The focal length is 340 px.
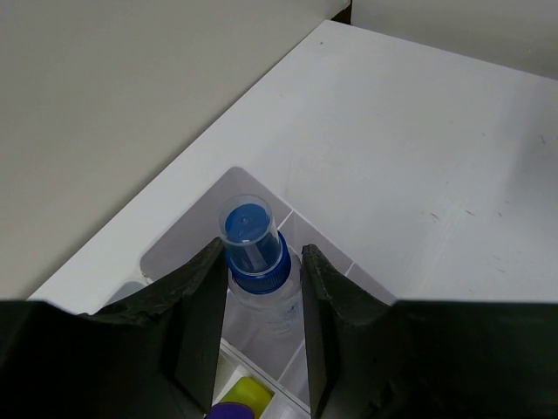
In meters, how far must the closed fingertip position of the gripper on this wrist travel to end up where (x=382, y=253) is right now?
0.214

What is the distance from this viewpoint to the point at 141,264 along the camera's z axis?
196 millimetres

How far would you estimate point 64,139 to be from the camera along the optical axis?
0.978 ft

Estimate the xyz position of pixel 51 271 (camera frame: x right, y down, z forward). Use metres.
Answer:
(-0.234, 0.060, 0.348)

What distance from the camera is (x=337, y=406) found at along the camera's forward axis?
0.236ft

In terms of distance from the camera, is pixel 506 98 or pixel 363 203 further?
pixel 506 98

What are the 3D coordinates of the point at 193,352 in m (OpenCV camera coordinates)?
(-0.023, 0.037, 0.089)

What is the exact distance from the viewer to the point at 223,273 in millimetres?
130

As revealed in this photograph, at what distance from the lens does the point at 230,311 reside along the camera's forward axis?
213mm

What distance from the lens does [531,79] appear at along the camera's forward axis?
1.499 feet

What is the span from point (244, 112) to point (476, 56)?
392 millimetres

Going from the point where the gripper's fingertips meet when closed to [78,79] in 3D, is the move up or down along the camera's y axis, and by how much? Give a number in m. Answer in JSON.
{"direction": "up", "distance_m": 0.128}

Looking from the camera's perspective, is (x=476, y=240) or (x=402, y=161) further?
(x=402, y=161)

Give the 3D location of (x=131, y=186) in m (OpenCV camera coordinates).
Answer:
(-0.169, -0.030, 0.390)

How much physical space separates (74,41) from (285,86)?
282 millimetres

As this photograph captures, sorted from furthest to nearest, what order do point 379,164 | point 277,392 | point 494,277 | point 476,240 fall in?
1. point 379,164
2. point 476,240
3. point 494,277
4. point 277,392

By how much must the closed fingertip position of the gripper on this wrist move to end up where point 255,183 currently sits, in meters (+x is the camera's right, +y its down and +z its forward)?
(-0.010, -0.037, 0.088)

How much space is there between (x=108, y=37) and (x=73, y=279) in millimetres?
232

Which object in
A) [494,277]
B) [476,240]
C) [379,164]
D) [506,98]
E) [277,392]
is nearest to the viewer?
[277,392]

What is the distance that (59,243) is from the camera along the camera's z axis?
0.343 meters

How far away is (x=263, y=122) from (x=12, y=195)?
0.282 metres

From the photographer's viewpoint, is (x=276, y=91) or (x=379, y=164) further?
(x=276, y=91)

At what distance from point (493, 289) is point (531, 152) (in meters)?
0.187

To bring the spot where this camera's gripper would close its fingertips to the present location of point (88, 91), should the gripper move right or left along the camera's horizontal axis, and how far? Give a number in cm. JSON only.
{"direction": "left", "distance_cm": 16.0}

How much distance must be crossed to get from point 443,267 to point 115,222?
34.3 centimetres

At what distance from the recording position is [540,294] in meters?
0.300

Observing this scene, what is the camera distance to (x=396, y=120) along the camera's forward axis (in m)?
0.433
